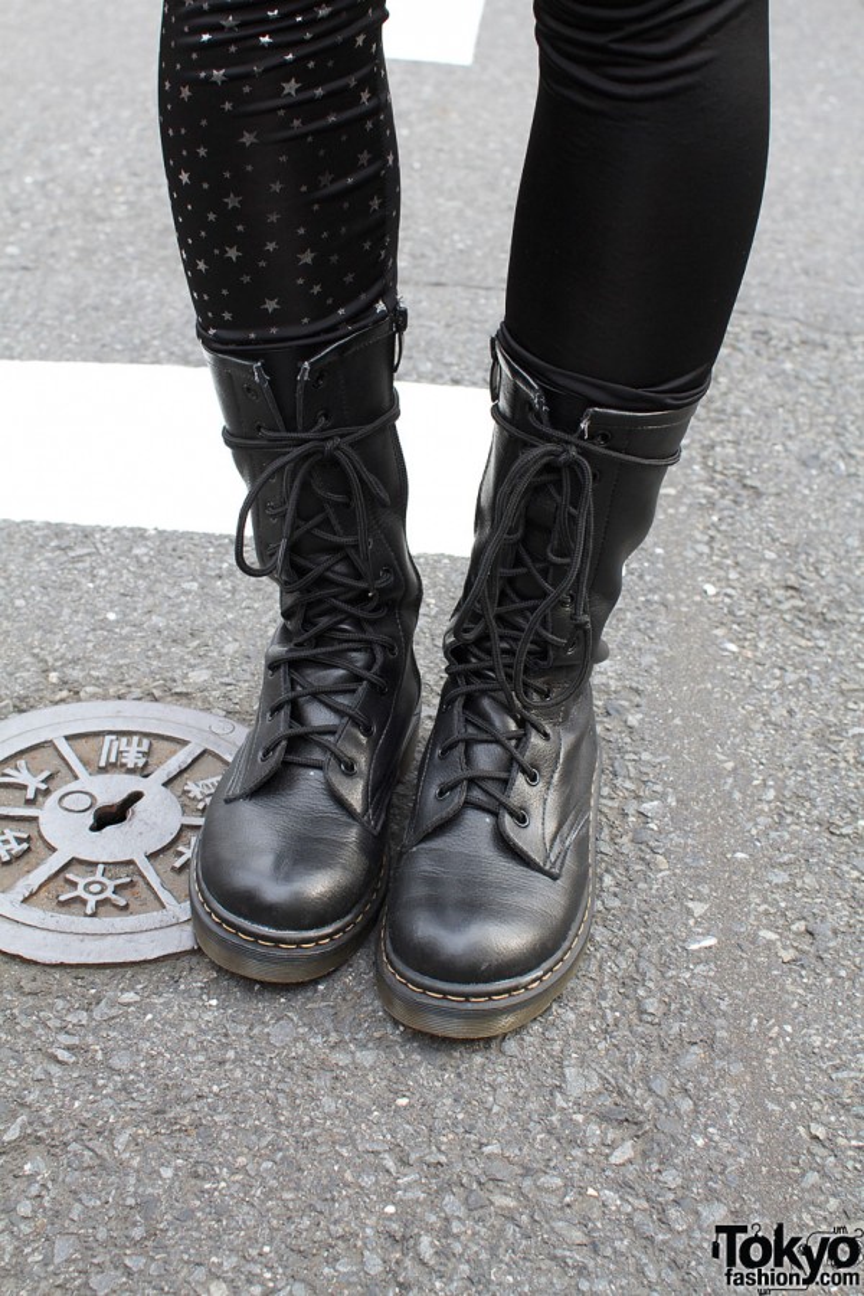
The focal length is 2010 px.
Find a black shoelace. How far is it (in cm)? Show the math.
Pixel: (519, 618)
Edge pixels: (481, 805), (556, 431)
Span in pixels = √((556 − 481)² + (805 − 431)²) = 381 px
Actual span ≈ 19.8 cm
Depth = focal length × actual span ÷ span in pixels = 2010 × 19.8 ÷ 381 = 104.5 cm
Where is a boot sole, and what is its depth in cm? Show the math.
Pixel: (488, 1005)
Edge pixels: (414, 1028), (595, 899)
Span in pixels = √((595 − 414)² + (1028 − 899)²) = 222 px
Actual span ≈ 11.1 cm
Depth = focal length × actual span ÷ span in pixels = 2010 × 11.1 ÷ 222 = 100.5 cm
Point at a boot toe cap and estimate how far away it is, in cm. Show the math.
Pixel: (471, 915)
Edge pixels: (389, 906), (568, 926)
Span in pixels = √((568 − 389)² + (926 − 906)²) = 180 px
Actual span ≈ 9.0 cm
Depth = focal length × actual span ÷ span in pixels = 2010 × 9.0 ÷ 180 = 100.5 cm
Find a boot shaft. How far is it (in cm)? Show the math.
Pixel: (594, 494)
Edge pixels: (498, 339), (588, 670)
Span in pixels = √((588 − 498)² + (670 − 339)²) = 343 px
Actual span ≈ 17.3 cm
Depth = focal length × actual span ÷ span in pixels = 2010 × 17.3 ÷ 343 = 101.4 cm
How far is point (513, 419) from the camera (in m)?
1.012
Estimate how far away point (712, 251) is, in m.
0.951
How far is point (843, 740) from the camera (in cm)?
123.2
